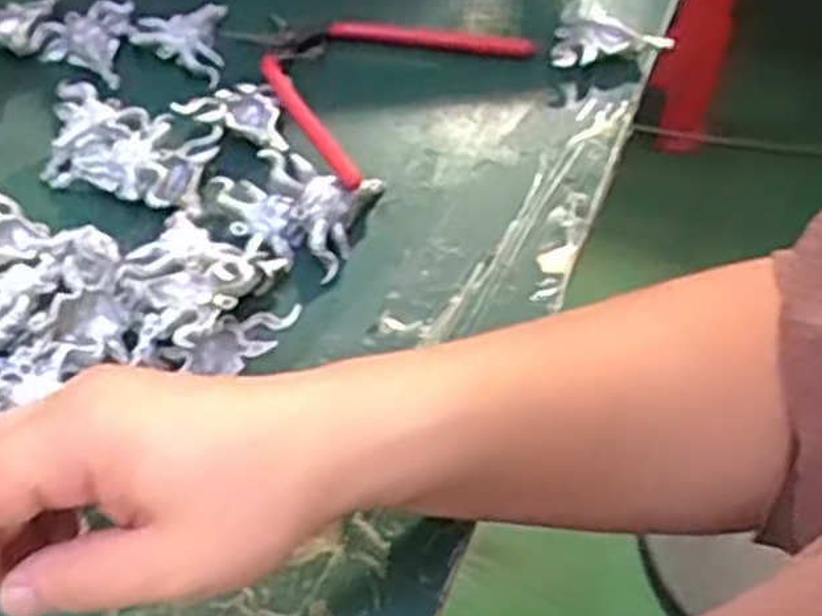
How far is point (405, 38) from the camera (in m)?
0.480
